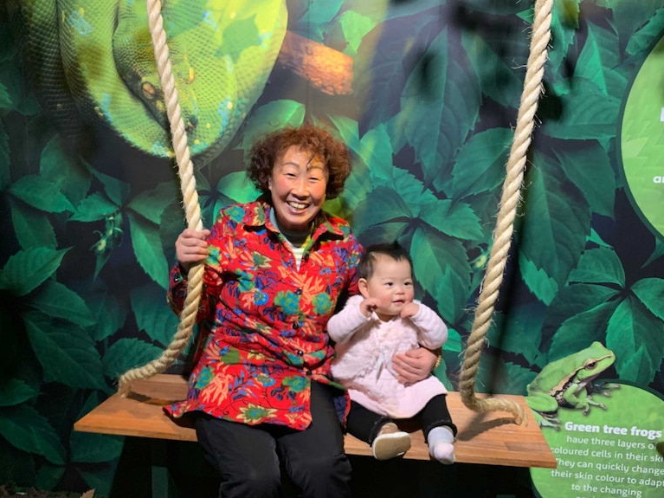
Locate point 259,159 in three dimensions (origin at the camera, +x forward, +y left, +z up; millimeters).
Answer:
(1615, 211, 258)

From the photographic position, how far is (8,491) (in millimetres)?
1994

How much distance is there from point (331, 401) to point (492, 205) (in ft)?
2.47

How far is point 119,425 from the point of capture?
1.53 m

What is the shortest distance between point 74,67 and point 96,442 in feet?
4.14

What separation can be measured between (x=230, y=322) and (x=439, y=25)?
1.04 m

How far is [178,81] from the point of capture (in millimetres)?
1696

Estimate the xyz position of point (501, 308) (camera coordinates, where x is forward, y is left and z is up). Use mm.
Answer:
(1744, -531, -187)

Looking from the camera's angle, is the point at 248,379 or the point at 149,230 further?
the point at 149,230

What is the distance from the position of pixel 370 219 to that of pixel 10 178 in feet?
3.92

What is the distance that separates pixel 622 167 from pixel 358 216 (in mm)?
788

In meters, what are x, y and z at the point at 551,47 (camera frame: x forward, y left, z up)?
(1.60, -0.63, 0.58)

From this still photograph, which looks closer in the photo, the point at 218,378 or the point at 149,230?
the point at 218,378

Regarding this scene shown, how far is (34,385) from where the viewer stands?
1.96 m

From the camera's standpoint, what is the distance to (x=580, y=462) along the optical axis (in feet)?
5.87

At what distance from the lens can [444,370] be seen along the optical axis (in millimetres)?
1784

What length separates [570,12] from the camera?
1578mm

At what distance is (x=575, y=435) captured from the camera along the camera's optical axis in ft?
5.84

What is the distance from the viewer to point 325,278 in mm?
1567

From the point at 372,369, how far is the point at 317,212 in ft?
1.52
